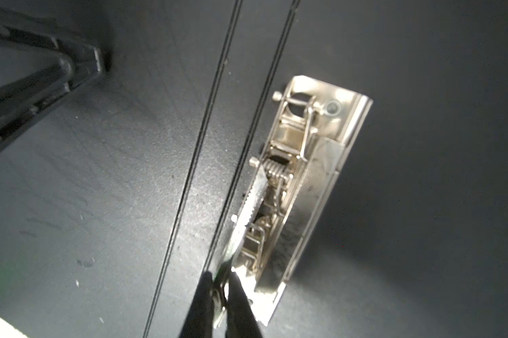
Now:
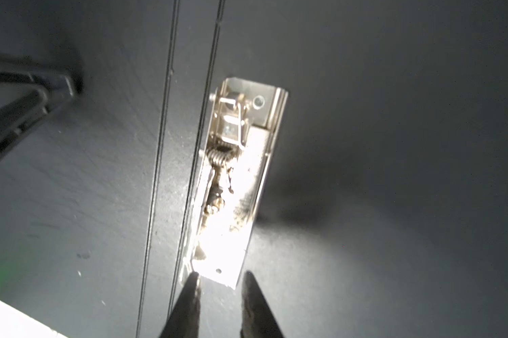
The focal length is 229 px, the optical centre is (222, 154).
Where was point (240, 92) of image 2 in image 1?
[312, 94]
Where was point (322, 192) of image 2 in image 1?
[394, 224]
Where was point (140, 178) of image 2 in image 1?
[168, 182]
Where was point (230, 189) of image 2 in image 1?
[282, 209]
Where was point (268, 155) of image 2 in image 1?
[335, 173]
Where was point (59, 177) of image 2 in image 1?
[68, 170]
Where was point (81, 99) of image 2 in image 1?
[108, 81]
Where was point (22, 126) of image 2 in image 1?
[39, 104]
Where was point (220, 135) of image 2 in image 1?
[278, 142]
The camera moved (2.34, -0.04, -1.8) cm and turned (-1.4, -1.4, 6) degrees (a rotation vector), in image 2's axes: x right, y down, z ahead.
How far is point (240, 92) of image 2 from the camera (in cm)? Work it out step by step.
Match in image 1: (312, 94)
Lens distortion: small
With the camera's turn undone = (312, 94) rotated by (1.4, 1.4, -6) degrees = (312, 78)
Shift in x = 312 - 240 = 72 px
Pixels from centre = 312 - 222 = 90 px
Depth = (focal length * move right - pixels from centre * move ahead) / shift = (229 * 2.34 - 90 * (-1.8)) / 72 = (535.86 - (-162)) / 72 = 697.86 / 72 = 9.7 cm
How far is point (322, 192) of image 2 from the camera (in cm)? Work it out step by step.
Match in image 1: (394, 224)
Lens distortion: small
With the camera's turn undone = (394, 224) rotated by (1.4, 1.4, -6) degrees = (408, 200)
Shift in x = 408 - 322 = 86 px
Pixels from centre = 408 - 222 = 186 px
Depth = (focal length * move right - pixels from centre * move ahead) / shift = (229 * 2.34 - 186 * (-1.8)) / 86 = (535.86 - (-334.8)) / 86 = 870.66 / 86 = 10.1 cm
